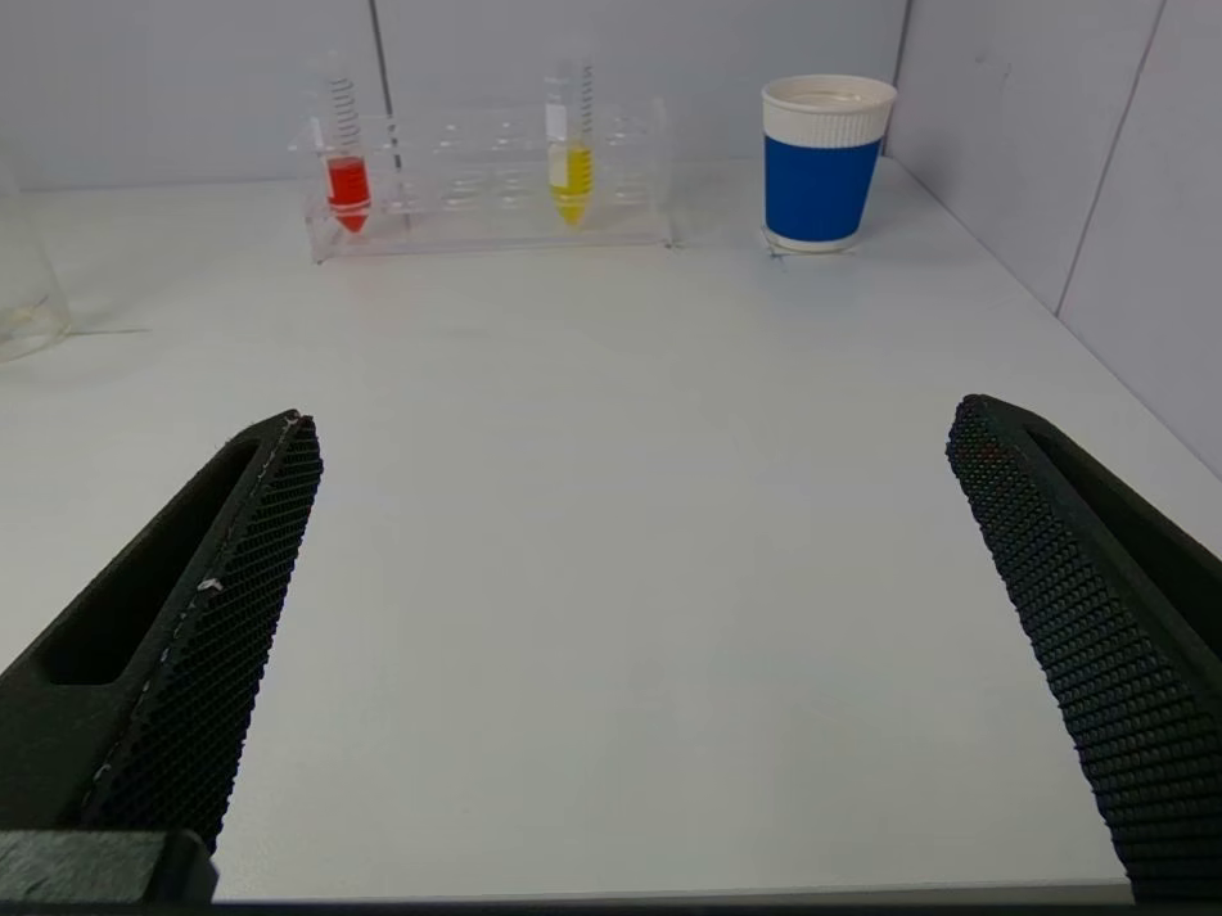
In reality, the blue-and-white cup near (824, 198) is 6.4 cm wide.
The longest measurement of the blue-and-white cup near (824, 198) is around 11.0 cm.
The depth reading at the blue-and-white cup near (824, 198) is 50.1 cm.
